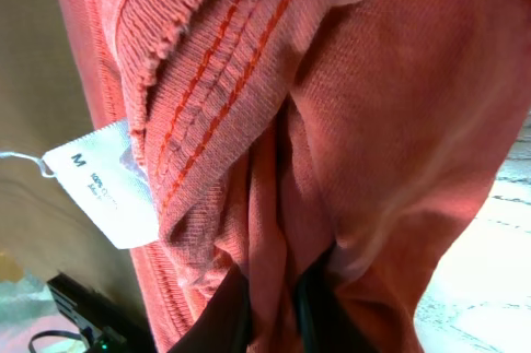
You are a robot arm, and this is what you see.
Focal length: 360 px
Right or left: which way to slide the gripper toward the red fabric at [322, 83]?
right

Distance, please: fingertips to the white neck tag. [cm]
approximately 10.9 cm

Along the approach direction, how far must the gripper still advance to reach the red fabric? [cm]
approximately 0.8 cm

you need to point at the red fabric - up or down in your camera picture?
up

